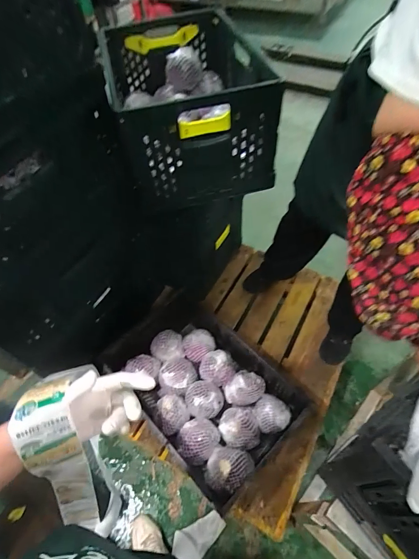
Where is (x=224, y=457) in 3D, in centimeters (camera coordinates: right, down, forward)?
(4.5, 54.7, 97.7)

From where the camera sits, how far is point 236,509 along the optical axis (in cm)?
100.0

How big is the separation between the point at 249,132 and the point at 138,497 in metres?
1.248

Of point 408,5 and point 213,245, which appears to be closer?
point 408,5

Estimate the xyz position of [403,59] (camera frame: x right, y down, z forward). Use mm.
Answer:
(200, -226, 334)

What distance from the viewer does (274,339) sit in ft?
4.329

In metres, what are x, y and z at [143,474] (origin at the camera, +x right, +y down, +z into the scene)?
(-0.247, 0.723, 1.178)

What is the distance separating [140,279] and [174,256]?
15.9 cm

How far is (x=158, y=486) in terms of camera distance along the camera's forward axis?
1154mm

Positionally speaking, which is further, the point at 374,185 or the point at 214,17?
the point at 214,17

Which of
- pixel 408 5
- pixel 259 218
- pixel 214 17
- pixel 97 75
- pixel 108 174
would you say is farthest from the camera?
pixel 259 218

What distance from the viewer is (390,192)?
1.156 feet

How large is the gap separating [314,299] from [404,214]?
3.450 feet

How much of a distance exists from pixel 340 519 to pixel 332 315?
2.537ft

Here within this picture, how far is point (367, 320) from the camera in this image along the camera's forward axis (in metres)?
0.396

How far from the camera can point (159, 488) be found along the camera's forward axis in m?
1.149

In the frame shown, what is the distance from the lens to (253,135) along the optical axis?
0.835m

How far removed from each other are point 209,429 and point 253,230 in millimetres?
1331

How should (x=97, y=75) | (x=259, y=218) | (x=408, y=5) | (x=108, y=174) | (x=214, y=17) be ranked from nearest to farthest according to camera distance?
(x=408, y=5)
(x=97, y=75)
(x=108, y=174)
(x=214, y=17)
(x=259, y=218)

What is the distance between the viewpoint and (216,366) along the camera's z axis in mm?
1107

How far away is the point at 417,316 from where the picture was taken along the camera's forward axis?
368 mm

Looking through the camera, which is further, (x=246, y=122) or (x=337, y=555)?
(x=337, y=555)

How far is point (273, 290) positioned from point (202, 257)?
41.7 centimetres
